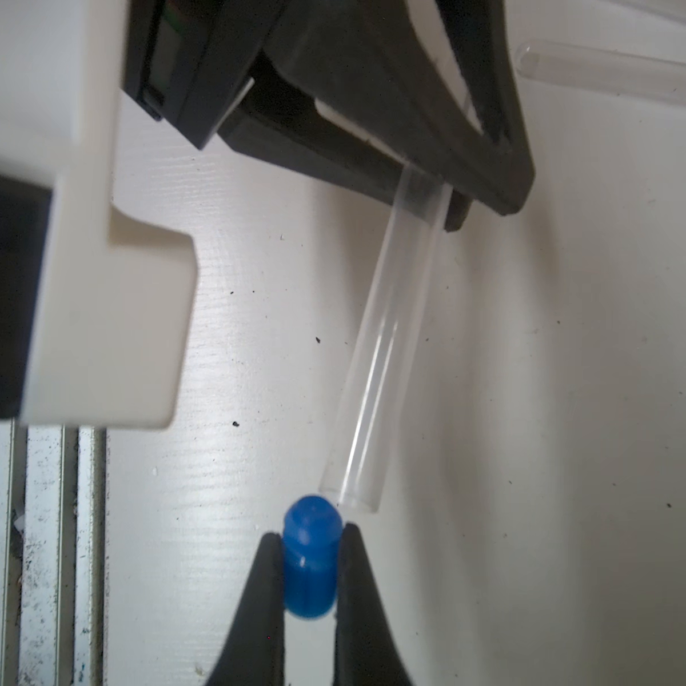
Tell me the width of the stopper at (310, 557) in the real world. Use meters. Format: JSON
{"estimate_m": 0.012}
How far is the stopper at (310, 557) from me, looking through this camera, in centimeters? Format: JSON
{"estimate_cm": 8.5}
